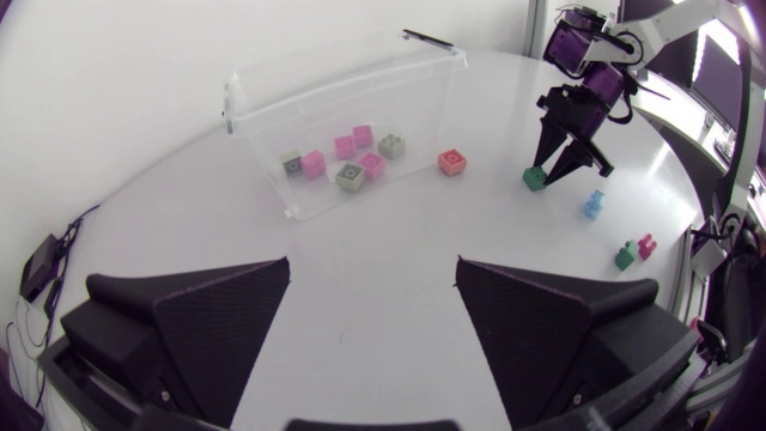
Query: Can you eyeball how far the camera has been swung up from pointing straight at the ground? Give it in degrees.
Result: 38
